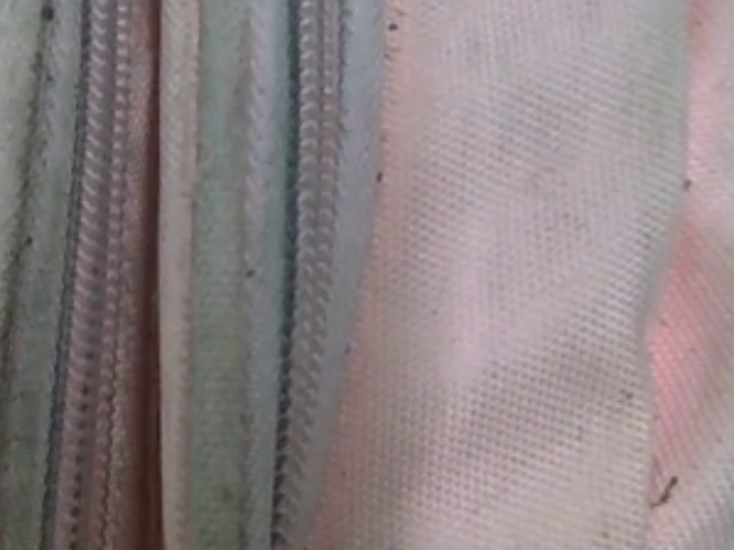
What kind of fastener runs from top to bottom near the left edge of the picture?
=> A zipper
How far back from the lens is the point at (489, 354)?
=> From the look of it, the point at (489, 354) is 10.2 cm from the camera.
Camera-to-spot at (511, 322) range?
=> The distance between the camera and the spot at (511, 322) comes out to 10.3 cm.
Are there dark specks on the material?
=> Yes, several small ones
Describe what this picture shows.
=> A close-up of pale pink and greenish woven fabric with two zippers running vertically on the left and small dark specks scattered about.
